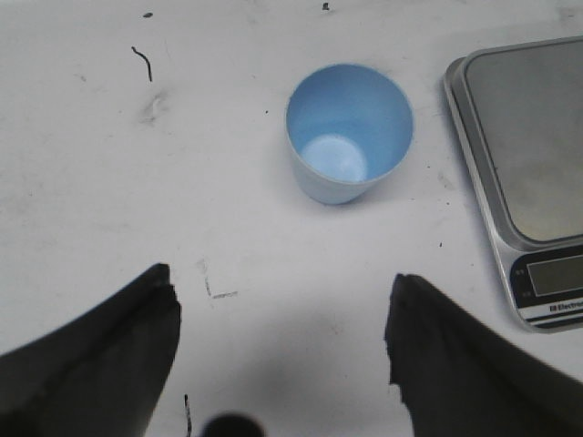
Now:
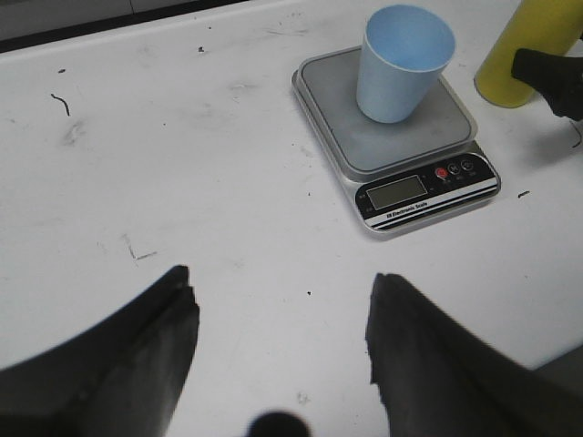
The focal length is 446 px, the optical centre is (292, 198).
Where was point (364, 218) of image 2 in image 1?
[518, 305]
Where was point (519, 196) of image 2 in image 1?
out of view
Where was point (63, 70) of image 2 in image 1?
[149, 14]
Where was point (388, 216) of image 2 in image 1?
[552, 308]
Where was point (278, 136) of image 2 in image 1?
[410, 151]
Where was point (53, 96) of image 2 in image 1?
[134, 50]
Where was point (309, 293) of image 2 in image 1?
hidden
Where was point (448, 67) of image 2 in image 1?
out of view
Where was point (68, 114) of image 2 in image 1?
[150, 79]
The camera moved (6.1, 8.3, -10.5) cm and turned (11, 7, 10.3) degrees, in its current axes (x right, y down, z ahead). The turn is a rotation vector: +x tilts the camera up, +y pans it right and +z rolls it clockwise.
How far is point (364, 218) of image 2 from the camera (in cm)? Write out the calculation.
Same point in image 1: (518, 305)
Lens distortion: small
Without the rotation = (518, 305) rotated by (-11, -7, -10.3) degrees = (487, 353)
Shift in y = 353 − 218 = 135 px
Pixels from centre = 353 − 198 = 155 px
Depth = (focal length × move down − pixels from centre × move ahead) ÷ shift = (446 × 8.3 − 155 × (-10.5)) ÷ 135 = (3701.8 − (-1627.5)) ÷ 135 = 5329.3 ÷ 135 = 39.5 cm
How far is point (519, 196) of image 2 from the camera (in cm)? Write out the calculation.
Same point in image 1: out of view, so can't triangulate
Estimated depth ≈ 44.5 cm
